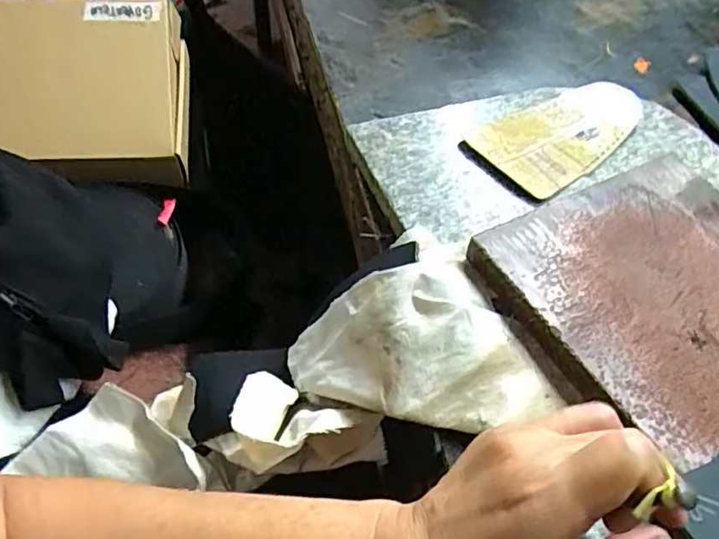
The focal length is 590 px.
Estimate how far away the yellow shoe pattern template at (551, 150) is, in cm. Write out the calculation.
Edges: (488, 166), (641, 100)
True span ≈ 13.0 cm
Apparent span = √((641 - 488)² + (166 - 100)²) = 167 px
Distance from the camera = focal length × true span / apparent span = 590 × 13.0 / 167 = 45.9 cm
